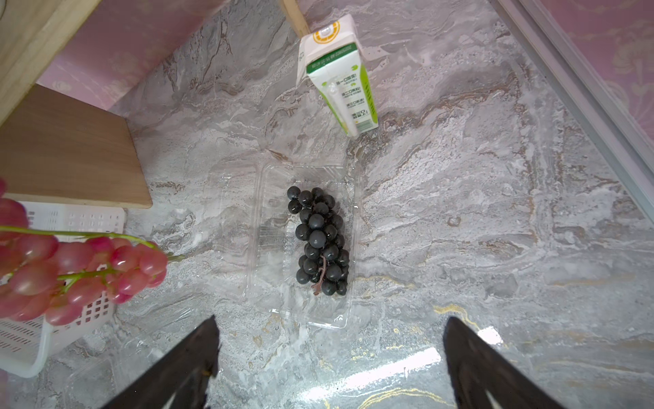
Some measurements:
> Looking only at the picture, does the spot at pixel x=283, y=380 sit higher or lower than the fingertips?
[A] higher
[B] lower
B
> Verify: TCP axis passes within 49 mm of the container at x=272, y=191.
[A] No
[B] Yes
A
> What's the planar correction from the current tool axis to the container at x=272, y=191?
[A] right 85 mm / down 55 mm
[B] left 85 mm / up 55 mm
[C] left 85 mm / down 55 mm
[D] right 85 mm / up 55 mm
C
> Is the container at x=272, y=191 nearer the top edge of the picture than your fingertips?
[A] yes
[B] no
A
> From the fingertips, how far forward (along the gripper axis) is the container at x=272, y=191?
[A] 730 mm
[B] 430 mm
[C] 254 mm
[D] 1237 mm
C
